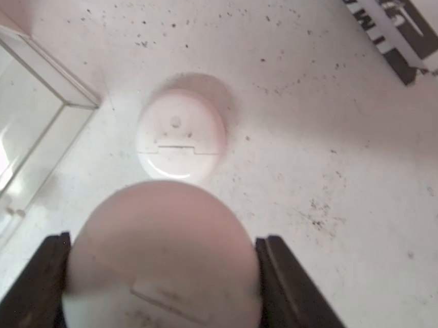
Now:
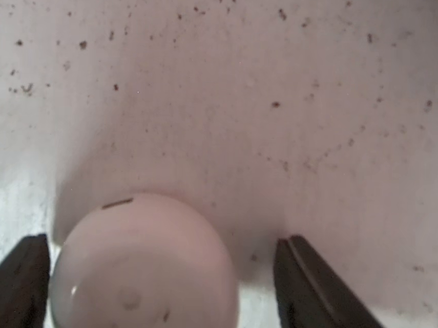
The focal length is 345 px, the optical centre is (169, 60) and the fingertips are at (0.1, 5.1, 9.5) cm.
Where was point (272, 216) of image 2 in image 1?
[259, 114]
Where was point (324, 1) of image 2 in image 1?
[287, 14]
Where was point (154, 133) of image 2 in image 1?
[202, 69]
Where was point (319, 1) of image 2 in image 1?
[285, 14]
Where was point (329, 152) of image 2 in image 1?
[288, 86]
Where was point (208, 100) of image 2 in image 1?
[230, 55]
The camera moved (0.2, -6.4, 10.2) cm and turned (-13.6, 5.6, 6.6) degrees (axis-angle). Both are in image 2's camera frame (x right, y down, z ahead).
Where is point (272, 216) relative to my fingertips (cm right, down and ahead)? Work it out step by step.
Same point in image 1: (259, 114)
Lens distortion: small
Without the rotation = (259, 114) rotated by (13.6, -5.6, -6.6) degrees = (224, 23)
Parallax in y = 23 - 216 = -193 px
Pixels from centre = 23 - 60 = -37 px
Depth = (focal length * move down - pixels from centre * move ahead) / parallax = (345 * (-6.4) - (-37) * 10.2) / (-193) = (-2208 - (-377.4)) / (-193) = -1830.6 / (-193) = 9.5 cm
Right of the camera: about 2.8 cm
Down from the camera: about 4.0 cm
Offset = (right, down, depth) - fingertips = (2.8, 4.0, 9.5) - (0.1, 5.1, 9.5) = (2.7, -1.1, 0.0) cm
Between the fingers? maybe
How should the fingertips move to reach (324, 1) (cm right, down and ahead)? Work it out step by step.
Same point in image 1: (287, 14)
Lens distortion: small
Without the rotation = (287, 14) rotated by (13.6, -5.6, -6.6) degrees = (246, -83)
Parallax in y = -83 - 1 = -84 px
Pixels from centre = -83 - 60 = -143 px
Depth = (focal length * move down - pixels from centre * move ahead) / parallax = (345 * (-6.4) - (-143) * 10.2) / (-84) = (-2208 - (-1458.6)) / (-84) = -749.4 / (-84) = 8.9 cm
Right of the camera = (x - centre x) * depth / focal length = (324 - 169) * 8.9 / 345 = 4.0 cm
Down from the camera = (y - centre y) * depth / focal length = (1 - 60) * 8.9 / 345 = -1.5 cm
Offset = (right, down, depth) - fingertips = (4.0, -1.5, 8.9) - (0.1, 5.1, 9.5) = (3.9, -6.6, -0.6) cm
Between the fingers? no
